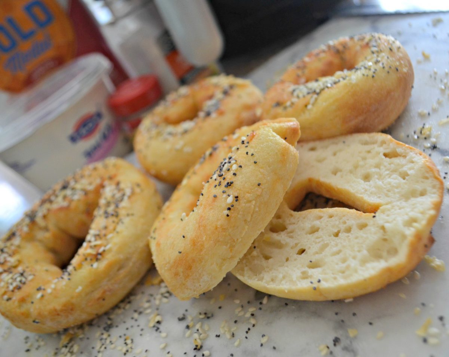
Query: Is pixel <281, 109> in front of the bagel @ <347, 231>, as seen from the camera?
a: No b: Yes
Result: a
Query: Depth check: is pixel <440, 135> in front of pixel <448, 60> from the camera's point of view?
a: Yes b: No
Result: a
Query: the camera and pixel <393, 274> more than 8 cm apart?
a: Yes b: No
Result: a
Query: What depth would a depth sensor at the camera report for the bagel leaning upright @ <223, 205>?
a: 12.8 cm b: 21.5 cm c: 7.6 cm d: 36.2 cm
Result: b
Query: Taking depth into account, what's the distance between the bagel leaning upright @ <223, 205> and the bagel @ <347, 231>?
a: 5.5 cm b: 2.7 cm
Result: a
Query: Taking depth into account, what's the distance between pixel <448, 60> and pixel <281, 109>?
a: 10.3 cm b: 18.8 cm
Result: a
